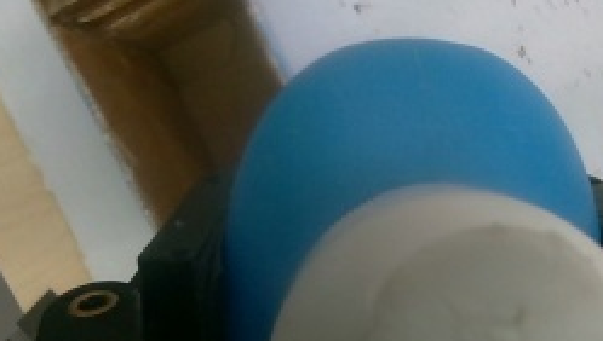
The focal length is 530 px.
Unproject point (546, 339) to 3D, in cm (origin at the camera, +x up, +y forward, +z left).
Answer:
(-1.8, 5.4, -2.6)

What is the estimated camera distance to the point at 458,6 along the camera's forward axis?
0.433m

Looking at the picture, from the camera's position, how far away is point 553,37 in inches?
16.94

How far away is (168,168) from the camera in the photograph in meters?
0.348

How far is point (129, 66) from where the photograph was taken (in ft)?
1.202

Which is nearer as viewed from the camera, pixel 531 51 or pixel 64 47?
pixel 64 47

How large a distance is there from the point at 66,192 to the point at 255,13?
28.4 centimetres

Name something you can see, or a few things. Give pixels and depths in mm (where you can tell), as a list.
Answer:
- white cap (466, 327): 54 mm
- bottle (400, 134)

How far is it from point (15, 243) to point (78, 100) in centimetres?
14.4

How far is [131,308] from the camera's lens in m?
0.072

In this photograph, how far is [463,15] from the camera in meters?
0.434

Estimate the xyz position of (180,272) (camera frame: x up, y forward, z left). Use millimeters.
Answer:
(-14, 76, 17)

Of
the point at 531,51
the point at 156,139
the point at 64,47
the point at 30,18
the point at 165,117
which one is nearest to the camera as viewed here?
the point at 64,47

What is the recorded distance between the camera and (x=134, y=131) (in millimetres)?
325

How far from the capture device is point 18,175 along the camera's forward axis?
48.7cm

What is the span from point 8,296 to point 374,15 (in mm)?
1087

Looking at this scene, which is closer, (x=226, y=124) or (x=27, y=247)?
(x=226, y=124)

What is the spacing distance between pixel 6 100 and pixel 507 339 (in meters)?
0.510
